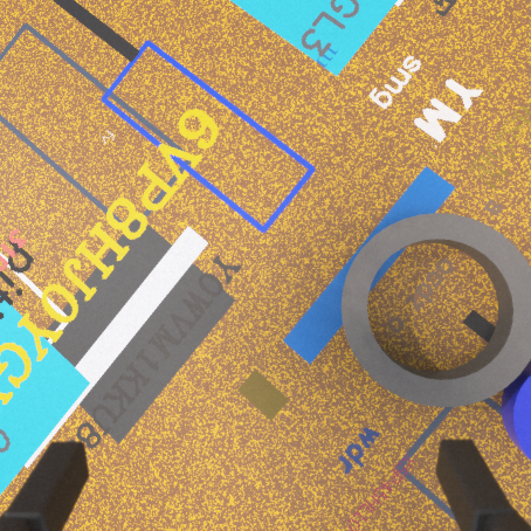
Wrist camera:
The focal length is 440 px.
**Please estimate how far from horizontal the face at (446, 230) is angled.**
0 degrees

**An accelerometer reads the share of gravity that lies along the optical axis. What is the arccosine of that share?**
11 degrees

